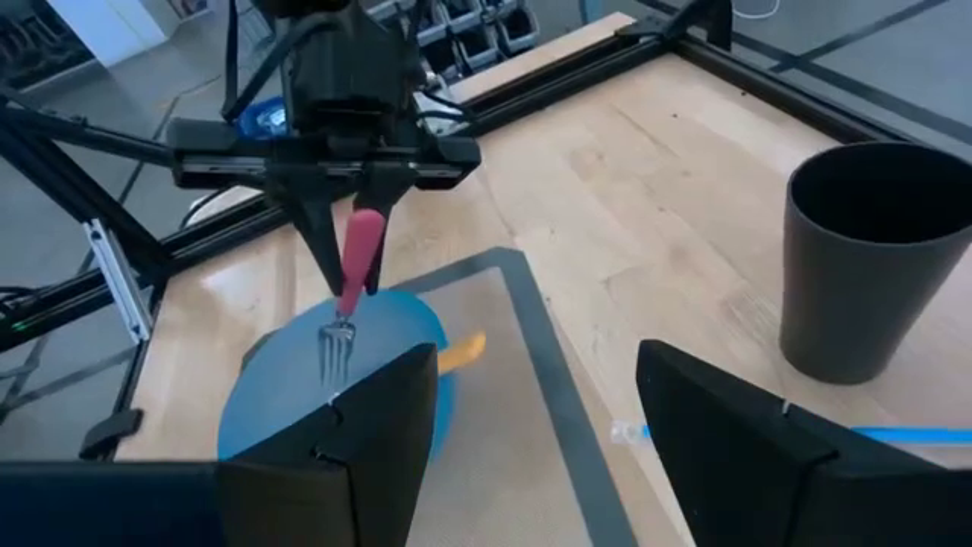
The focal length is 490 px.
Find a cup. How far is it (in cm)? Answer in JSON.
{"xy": [878, 195], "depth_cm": 26.2}
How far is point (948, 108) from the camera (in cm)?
154.9
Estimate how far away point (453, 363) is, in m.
0.295
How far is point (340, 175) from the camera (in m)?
0.298
